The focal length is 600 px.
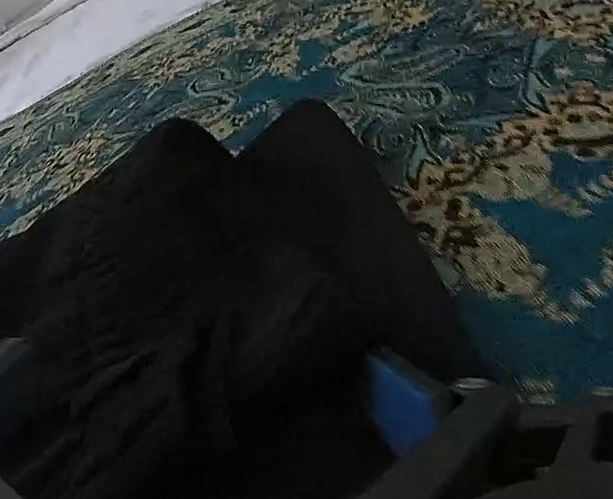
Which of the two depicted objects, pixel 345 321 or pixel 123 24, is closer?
pixel 345 321

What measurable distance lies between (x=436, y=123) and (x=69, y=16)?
39.26 inches

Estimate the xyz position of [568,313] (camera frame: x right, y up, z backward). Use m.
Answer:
(0.074, -0.019, -0.159)

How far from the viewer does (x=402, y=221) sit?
180 mm

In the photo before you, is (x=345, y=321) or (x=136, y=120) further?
(x=136, y=120)

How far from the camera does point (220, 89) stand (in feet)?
1.279

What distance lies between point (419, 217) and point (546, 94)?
8.3 cm

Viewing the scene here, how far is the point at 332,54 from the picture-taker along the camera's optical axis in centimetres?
35.6

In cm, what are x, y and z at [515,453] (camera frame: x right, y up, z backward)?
(3.3, -3.1, -8.5)

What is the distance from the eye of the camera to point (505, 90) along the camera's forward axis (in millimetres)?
253

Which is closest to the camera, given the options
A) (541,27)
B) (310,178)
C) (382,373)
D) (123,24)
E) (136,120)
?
(382,373)

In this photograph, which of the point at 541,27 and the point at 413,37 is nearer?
the point at 541,27

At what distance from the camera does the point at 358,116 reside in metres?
0.290

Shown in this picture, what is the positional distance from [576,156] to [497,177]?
0.031 meters

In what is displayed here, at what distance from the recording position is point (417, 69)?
0.980ft

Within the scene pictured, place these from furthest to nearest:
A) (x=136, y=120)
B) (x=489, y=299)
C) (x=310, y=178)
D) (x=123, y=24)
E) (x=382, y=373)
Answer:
1. (x=123, y=24)
2. (x=136, y=120)
3. (x=310, y=178)
4. (x=489, y=299)
5. (x=382, y=373)

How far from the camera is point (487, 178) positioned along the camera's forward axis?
0.217 metres

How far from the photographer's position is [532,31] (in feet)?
0.918

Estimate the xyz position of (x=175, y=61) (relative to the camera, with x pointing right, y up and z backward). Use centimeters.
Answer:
(-10.7, 15.7, -48.5)

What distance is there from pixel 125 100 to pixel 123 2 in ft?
1.673

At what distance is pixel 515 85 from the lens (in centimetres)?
25.1

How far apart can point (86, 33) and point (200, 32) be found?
363 mm

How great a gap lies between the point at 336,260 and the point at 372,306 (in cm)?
2.2
